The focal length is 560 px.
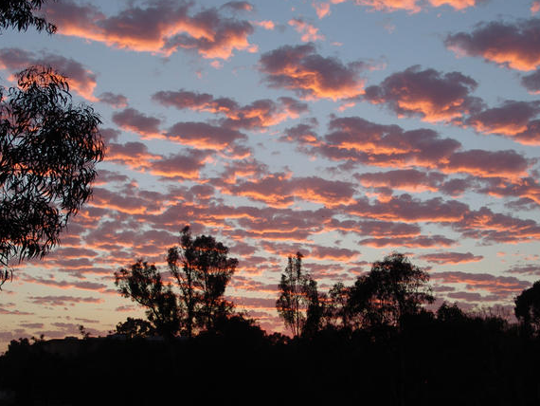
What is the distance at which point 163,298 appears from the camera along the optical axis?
6030cm

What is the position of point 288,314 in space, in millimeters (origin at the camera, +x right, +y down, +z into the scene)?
(2302, 13863, 69920)

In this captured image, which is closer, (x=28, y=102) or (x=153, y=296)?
(x=28, y=102)

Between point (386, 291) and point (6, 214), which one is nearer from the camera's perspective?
point (6, 214)

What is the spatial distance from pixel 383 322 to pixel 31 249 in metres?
52.7

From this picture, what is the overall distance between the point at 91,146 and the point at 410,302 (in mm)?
51377

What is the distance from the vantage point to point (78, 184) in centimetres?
1425

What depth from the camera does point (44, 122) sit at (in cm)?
1397

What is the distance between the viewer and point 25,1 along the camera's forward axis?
15.0 m

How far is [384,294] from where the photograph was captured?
202ft

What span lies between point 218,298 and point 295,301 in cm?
1284

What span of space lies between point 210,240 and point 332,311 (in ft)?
57.7

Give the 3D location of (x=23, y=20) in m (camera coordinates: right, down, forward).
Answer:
(-6.69, -4.94, 15.14)

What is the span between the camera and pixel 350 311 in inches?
2526

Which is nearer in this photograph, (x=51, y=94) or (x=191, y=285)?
(x=51, y=94)

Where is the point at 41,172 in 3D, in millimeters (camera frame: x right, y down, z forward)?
(-5532, -744, 13523)

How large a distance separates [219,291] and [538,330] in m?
43.9

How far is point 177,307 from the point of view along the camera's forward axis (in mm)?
60219

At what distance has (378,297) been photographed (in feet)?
203

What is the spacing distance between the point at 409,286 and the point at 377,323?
540 cm

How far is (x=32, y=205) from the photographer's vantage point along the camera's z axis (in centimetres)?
1352
